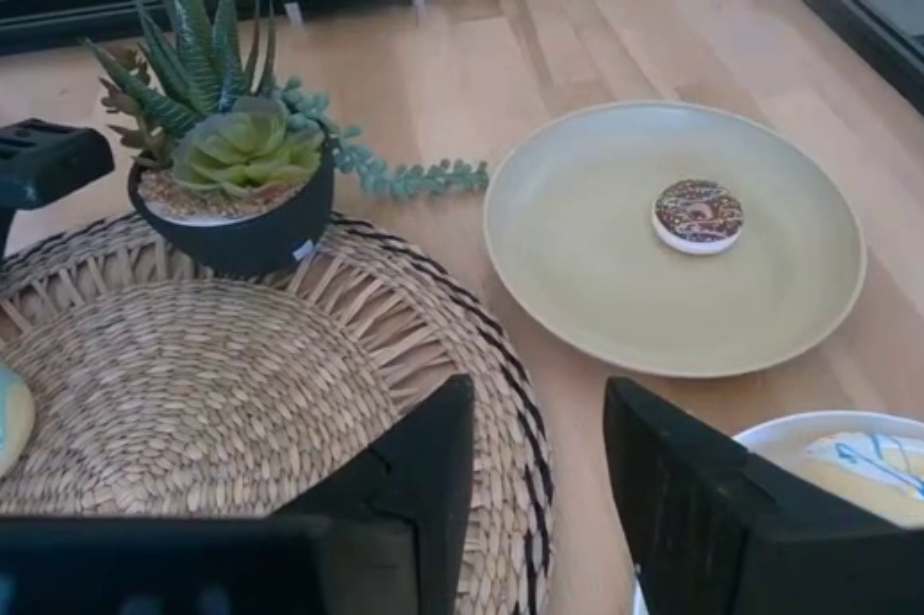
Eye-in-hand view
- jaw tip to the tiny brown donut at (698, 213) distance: 0.248 m
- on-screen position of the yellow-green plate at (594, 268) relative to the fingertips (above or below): Above
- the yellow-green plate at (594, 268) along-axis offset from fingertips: 0.211 m
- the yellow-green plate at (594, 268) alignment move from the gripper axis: Right 0.049 m, then down 0.030 m
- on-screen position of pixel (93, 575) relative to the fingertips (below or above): Below
